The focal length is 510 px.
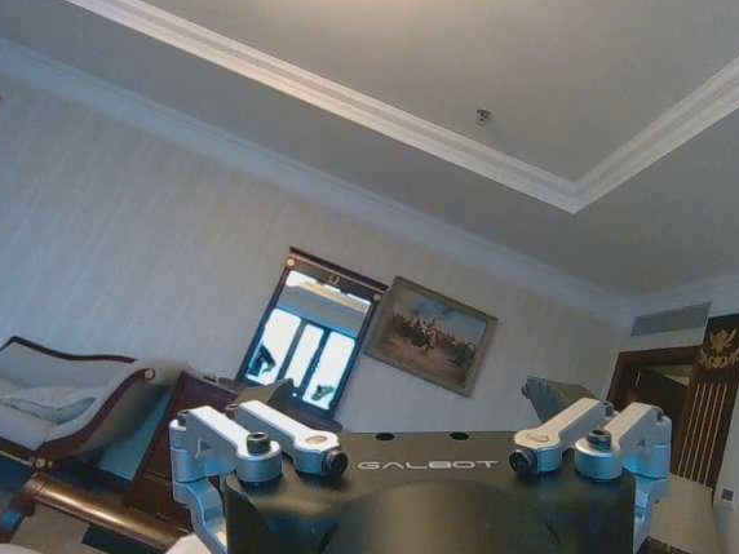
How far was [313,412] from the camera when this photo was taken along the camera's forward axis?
351.7 cm

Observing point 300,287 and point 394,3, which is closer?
point 394,3

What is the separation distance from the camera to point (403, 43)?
234.1cm

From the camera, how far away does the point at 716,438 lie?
8.340 ft

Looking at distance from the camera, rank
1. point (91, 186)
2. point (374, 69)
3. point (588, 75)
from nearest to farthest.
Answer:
1. point (588, 75)
2. point (374, 69)
3. point (91, 186)

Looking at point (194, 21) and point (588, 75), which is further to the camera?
point (194, 21)

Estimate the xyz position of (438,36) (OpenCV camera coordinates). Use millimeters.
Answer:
(304, -1061, 2221)

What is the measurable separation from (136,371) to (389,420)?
5.525 feet

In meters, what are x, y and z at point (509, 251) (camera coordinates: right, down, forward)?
(1.060, -0.195, 3.828)

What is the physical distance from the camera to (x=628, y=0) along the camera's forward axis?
1.704 m

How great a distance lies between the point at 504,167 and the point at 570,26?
1077 mm

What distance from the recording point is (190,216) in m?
3.651

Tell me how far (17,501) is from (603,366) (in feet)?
11.889

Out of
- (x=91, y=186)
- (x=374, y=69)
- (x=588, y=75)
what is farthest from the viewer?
(x=91, y=186)

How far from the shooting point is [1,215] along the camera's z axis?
351.8cm

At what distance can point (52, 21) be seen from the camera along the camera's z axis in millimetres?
3137

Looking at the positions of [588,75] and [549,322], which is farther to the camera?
[549,322]

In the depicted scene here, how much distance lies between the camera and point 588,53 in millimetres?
1985

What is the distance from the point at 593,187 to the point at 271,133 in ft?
6.810

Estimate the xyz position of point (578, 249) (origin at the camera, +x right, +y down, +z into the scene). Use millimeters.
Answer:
(1397, -181, 3368)

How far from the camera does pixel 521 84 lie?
7.541 feet

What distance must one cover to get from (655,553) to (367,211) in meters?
2.707

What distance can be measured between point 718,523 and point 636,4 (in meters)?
2.290
